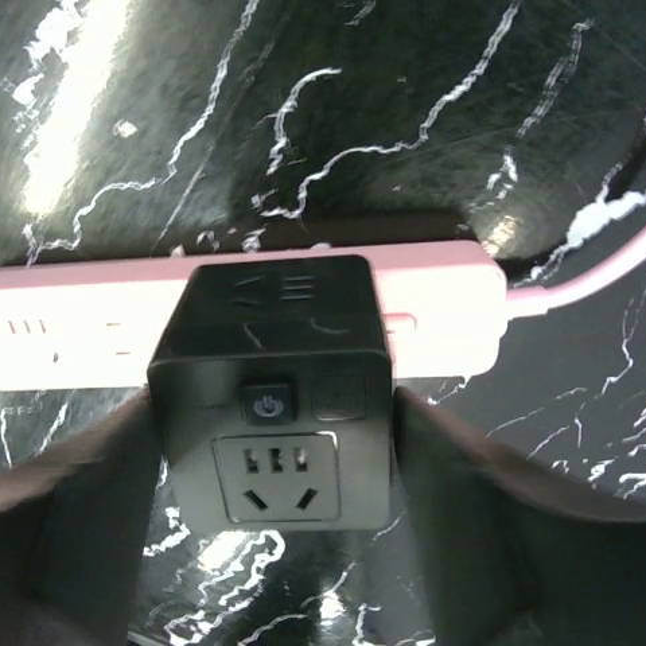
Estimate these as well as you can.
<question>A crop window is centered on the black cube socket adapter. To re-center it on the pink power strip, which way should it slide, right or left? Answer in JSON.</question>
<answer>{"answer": "left"}</answer>
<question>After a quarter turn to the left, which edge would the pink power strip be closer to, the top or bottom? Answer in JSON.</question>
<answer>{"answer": "bottom"}</answer>
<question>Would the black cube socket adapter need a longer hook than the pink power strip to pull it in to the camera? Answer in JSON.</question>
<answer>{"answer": "no"}</answer>
